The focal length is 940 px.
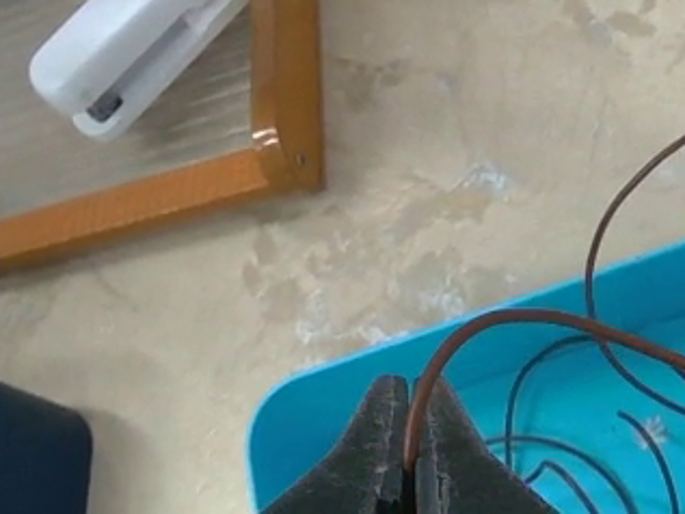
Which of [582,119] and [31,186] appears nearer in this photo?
[582,119]

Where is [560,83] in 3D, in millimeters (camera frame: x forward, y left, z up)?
(347, -82, 65)

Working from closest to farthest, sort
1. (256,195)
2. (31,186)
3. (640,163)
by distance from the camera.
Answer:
(640,163) → (256,195) → (31,186)

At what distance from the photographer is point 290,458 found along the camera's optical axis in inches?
11.16

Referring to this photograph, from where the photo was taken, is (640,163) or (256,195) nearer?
(640,163)

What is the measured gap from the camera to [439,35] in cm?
37.9

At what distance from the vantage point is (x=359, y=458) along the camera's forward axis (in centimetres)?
10.3

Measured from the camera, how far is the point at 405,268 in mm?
343

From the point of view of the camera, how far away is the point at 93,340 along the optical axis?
391 millimetres

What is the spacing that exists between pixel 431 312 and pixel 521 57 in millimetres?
106

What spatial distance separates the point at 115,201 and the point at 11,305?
0.252 feet

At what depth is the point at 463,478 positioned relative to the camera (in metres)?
0.097

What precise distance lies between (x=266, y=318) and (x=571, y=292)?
0.141 m

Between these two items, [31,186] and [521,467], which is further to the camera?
[31,186]

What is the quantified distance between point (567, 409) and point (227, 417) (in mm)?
127

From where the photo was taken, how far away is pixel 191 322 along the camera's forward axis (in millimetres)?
374

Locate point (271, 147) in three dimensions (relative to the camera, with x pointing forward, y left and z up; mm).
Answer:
(341, 25, 39)

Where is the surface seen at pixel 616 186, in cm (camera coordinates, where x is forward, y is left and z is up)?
(32.0, -9.5, 2.4)

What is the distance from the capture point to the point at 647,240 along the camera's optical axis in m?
0.308

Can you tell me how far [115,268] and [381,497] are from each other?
32.5 cm

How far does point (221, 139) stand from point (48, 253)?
86mm

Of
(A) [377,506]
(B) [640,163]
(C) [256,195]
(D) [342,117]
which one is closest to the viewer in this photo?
(A) [377,506]

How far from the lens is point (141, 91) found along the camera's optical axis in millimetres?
395
